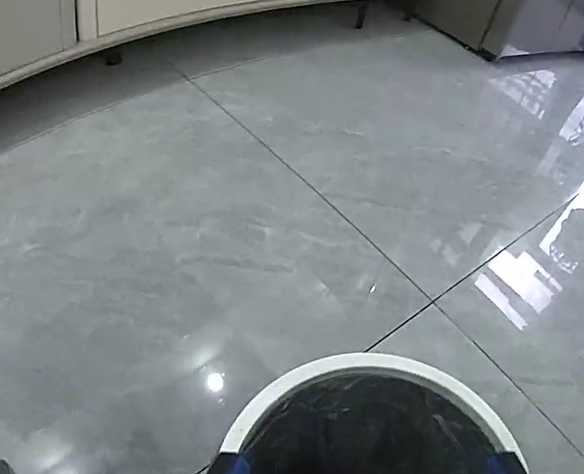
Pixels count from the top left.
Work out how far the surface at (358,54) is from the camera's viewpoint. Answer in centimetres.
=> It's about 136.5 cm away.
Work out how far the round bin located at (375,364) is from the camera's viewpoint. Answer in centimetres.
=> I'd estimate 37.7 cm.
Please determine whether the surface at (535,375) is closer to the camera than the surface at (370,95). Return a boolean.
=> True
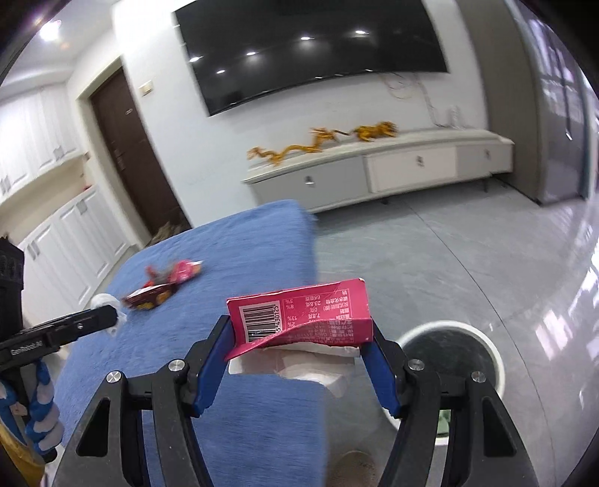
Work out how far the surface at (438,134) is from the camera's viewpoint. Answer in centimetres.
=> It's about 104.1 cm away.
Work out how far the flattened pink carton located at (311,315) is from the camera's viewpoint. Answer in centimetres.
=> I'd estimate 10.2 cm.
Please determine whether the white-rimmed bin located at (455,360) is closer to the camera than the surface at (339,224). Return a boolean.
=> True
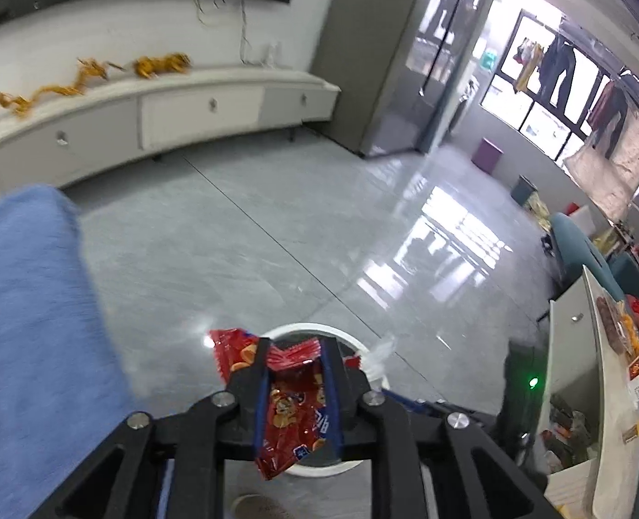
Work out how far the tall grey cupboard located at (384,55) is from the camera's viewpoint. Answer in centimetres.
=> It's about 126.8 cm away.
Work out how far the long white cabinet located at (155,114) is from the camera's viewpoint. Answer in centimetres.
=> I'd estimate 83.7 cm.
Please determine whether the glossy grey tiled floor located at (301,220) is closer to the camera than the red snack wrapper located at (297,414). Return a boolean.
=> False
